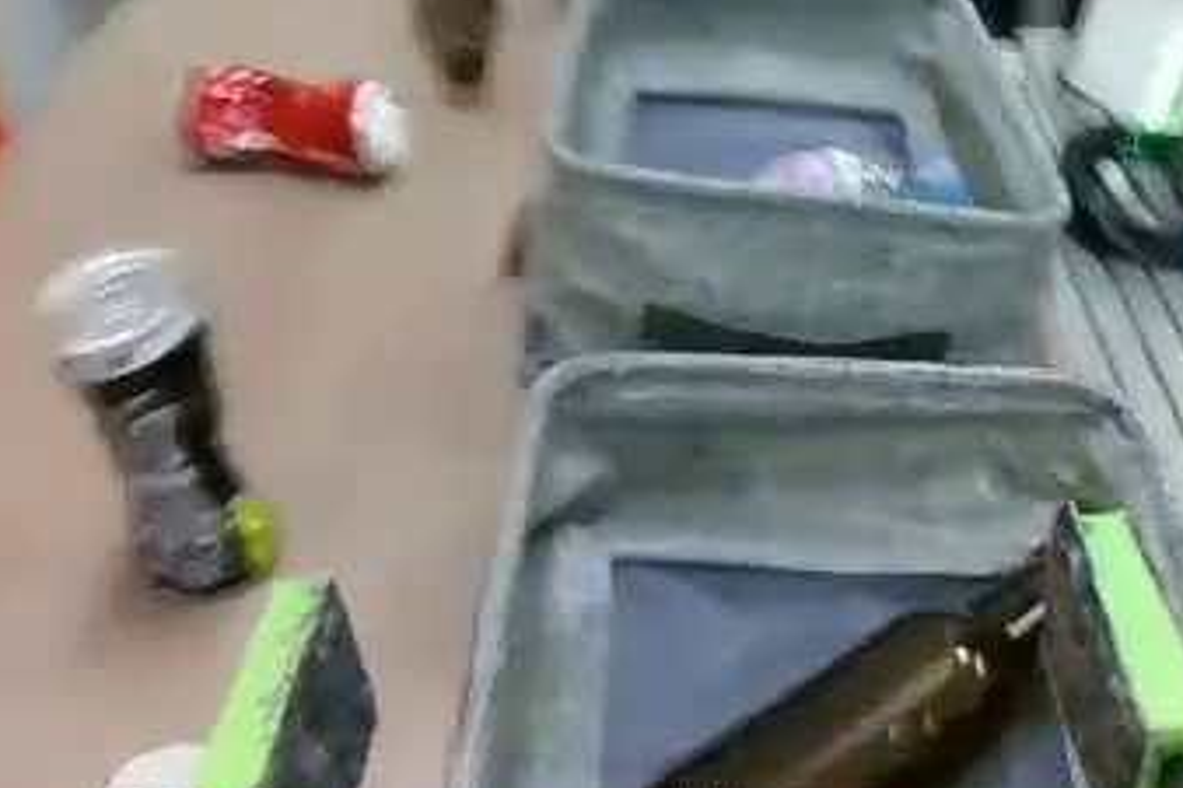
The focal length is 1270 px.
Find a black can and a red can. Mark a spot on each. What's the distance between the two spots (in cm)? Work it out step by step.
Black can: pixel (166, 418), depth ≈ 39.2 cm
Red can: pixel (288, 117), depth ≈ 66.9 cm
Difference in the image plane ≈ 13.3 cm
Depth difference = 66.9 - 39.2 = 27.7 cm
Distance = √(difference in the image plane² + depth difference²) = √(13.3² + 27.7²) = 30.7 cm
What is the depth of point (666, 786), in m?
0.352
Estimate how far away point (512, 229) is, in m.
0.625
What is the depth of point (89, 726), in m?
0.388
